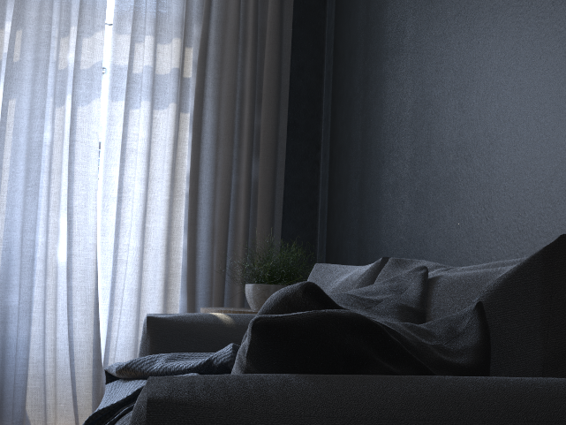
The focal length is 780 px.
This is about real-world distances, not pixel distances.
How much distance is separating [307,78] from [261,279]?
153 centimetres

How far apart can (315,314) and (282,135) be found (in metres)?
3.19

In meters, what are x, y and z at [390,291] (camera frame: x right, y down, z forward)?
(0.21, 0.15, 1.52)

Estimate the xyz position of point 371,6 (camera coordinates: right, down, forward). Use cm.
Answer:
(40, -93, 348)

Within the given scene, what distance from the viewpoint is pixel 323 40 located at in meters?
4.43

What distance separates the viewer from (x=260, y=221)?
406 cm

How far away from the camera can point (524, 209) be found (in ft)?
6.23

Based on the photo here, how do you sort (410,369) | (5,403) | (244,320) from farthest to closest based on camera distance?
(5,403)
(244,320)
(410,369)

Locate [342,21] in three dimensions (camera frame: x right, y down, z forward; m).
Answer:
(0.31, -1.00, 4.06)

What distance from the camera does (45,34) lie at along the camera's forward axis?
396cm

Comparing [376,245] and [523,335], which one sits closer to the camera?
[523,335]

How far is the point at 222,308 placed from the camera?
11.0ft

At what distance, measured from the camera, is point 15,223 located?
390 centimetres

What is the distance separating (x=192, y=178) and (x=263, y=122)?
0.48m

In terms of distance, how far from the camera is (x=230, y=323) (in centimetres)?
287

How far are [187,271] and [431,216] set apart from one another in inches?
68.7

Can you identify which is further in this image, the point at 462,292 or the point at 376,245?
the point at 376,245

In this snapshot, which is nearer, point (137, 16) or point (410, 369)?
point (410, 369)

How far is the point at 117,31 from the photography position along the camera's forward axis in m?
4.06

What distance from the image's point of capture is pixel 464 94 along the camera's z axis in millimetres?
2322

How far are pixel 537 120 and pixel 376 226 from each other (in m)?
1.38

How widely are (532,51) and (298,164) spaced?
2.50m

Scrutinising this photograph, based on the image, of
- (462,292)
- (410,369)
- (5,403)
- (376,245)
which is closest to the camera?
(410,369)
